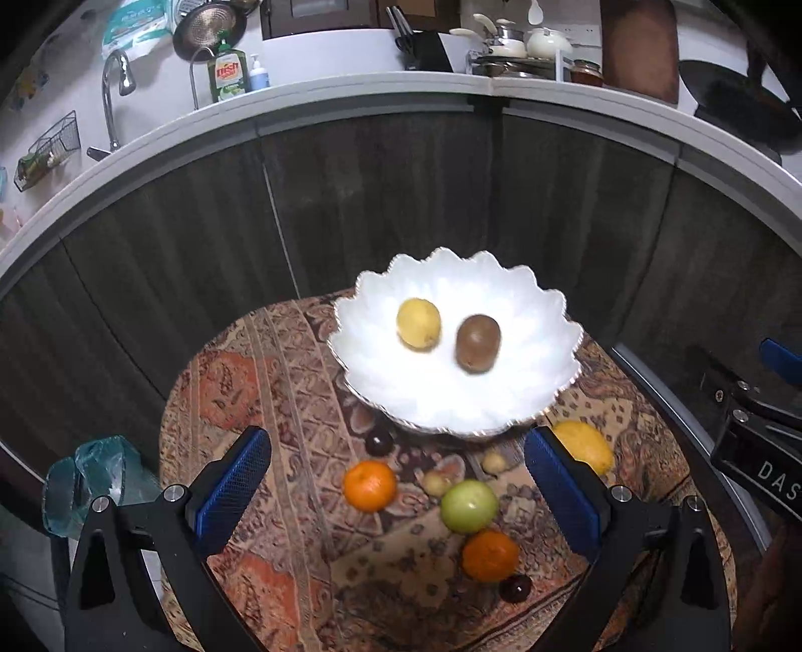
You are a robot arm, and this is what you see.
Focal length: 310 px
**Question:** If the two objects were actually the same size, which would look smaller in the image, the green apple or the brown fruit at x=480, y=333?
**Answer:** the brown fruit

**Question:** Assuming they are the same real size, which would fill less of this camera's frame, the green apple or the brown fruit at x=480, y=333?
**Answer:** the brown fruit

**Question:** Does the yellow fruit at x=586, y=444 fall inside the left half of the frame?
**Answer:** no

